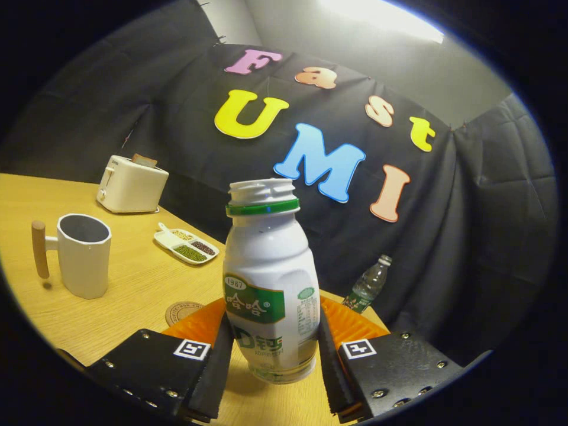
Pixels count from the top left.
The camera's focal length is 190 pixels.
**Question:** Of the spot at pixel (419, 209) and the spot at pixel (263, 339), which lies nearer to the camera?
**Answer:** The spot at pixel (263, 339).

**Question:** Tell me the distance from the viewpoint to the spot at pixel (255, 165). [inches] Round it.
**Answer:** Around 34in.

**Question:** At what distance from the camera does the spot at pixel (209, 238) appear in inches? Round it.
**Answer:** Around 26in.

